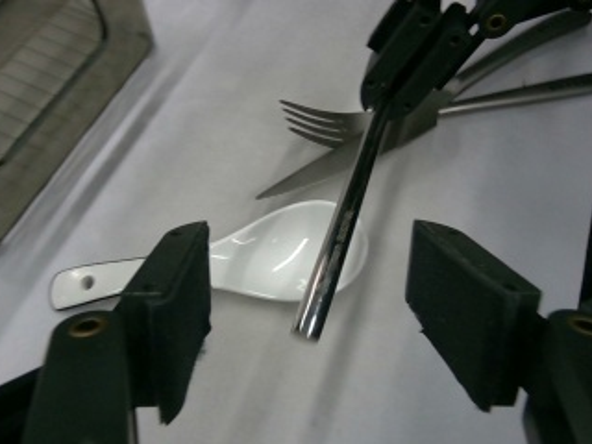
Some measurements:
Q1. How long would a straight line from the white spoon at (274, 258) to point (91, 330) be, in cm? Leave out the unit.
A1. 11.6

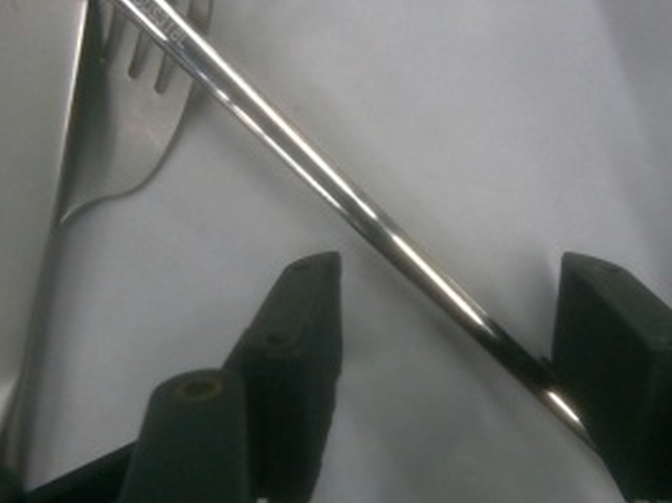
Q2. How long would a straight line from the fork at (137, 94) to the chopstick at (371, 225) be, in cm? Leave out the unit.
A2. 5.3

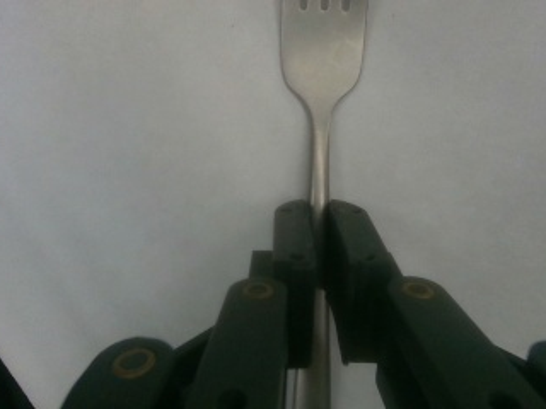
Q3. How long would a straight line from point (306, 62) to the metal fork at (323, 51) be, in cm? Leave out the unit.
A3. 0.5

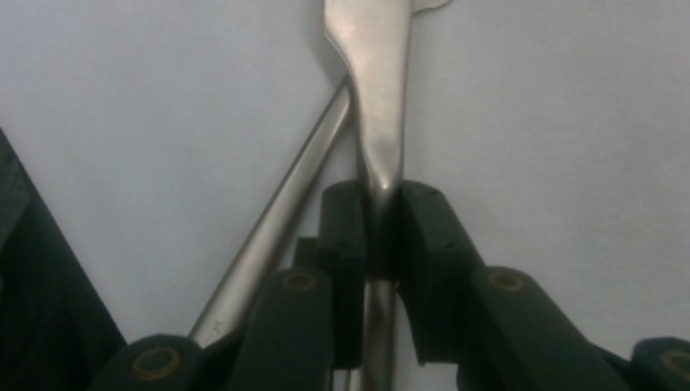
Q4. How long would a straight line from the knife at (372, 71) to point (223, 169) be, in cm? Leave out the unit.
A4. 5.0

